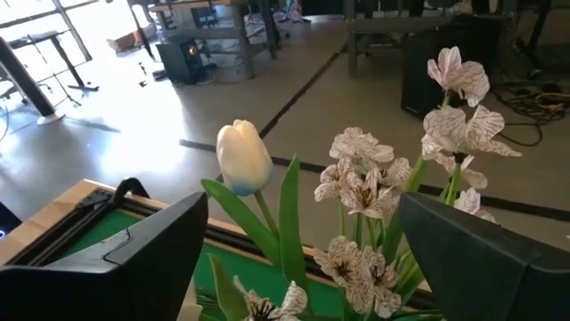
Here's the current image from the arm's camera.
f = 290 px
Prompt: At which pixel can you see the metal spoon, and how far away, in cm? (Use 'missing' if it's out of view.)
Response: missing

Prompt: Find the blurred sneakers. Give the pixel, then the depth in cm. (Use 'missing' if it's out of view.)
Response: missing

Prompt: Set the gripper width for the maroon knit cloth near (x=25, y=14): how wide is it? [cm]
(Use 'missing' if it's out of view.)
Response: missing

Prompt: distance from camera to the white tulip bud near (x=244, y=156)? [cm]
(Use 'missing' if it's out of view.)
Response: 17.3 centimeters.

